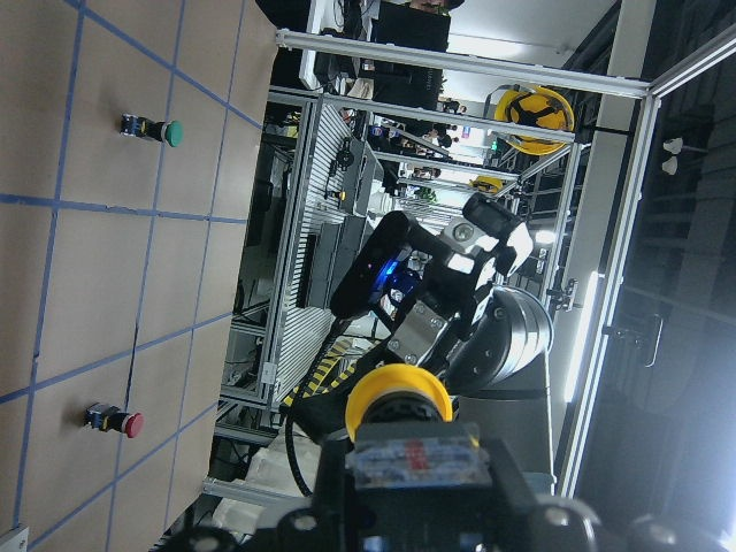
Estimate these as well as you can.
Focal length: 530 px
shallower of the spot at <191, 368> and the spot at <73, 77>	the spot at <73, 77>
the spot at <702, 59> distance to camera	103.7 centimetres
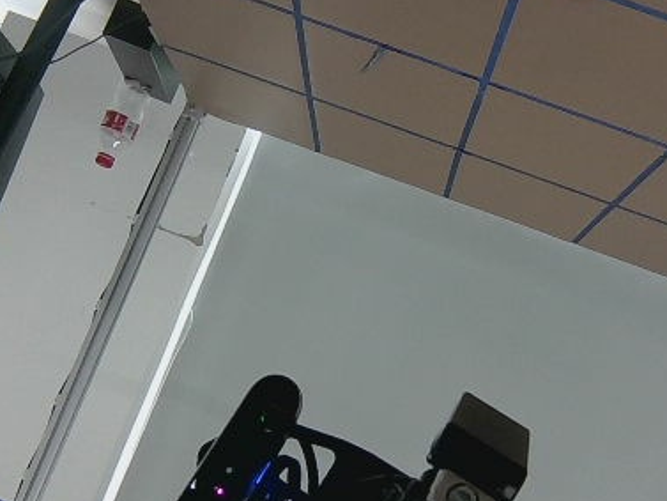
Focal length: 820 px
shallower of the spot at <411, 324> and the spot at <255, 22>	the spot at <255, 22>
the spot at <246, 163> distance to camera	256.1 centimetres
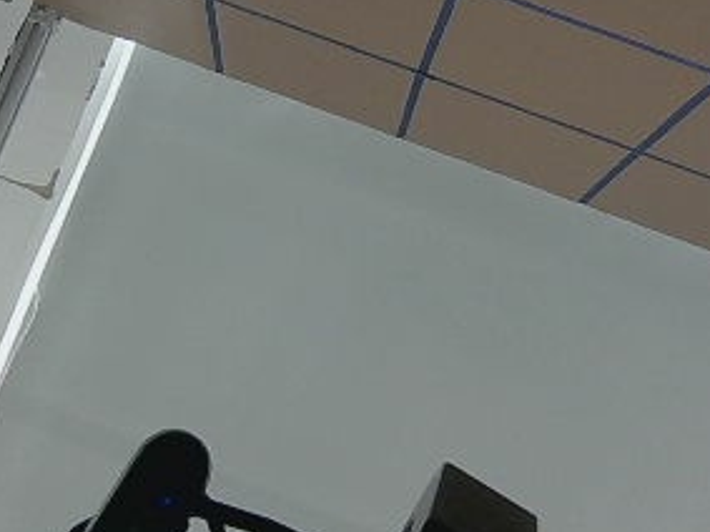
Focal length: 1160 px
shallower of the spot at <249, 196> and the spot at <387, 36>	the spot at <387, 36>
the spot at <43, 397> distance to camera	243.3 centimetres
